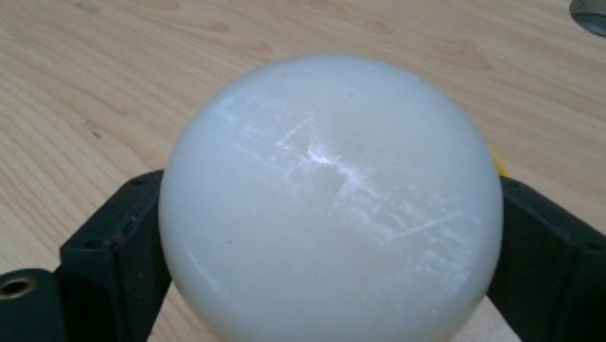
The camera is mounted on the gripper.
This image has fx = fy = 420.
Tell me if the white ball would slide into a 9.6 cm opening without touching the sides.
yes
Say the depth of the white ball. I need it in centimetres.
It's 7.1 cm away.
